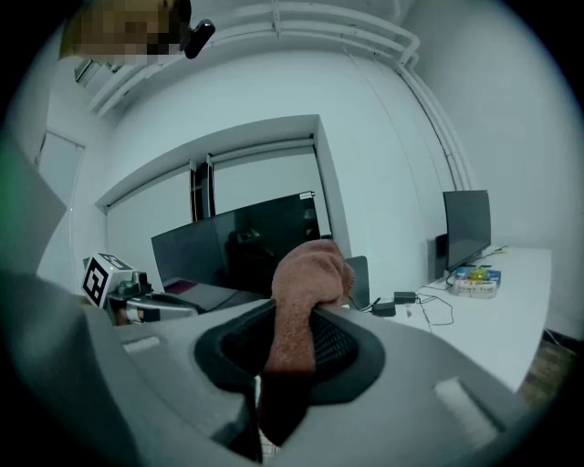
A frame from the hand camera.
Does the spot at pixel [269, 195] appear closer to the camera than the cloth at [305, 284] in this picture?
no

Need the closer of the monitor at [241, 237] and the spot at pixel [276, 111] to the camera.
monitor at [241, 237]

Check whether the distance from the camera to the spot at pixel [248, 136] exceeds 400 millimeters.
yes

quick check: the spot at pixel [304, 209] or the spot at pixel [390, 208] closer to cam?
spot at pixel [304, 209]

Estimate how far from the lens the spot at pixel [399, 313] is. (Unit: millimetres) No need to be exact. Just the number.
403

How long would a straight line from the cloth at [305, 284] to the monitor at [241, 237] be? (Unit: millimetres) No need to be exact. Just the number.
249

